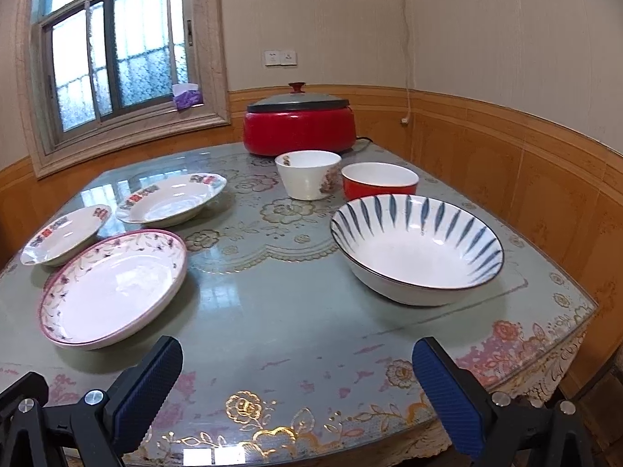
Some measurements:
Measured across, the white bowl near (308, 174) comes to 89mm.
Measured point to point, the lidded red pot near (298, 125) and the striped bowl near (417, 249) are 471mm apart.
The camera sees the striped bowl near (417, 249) at a depth of 309mm.
The distance from the camera to the white bowl near (308, 174) is 427mm.
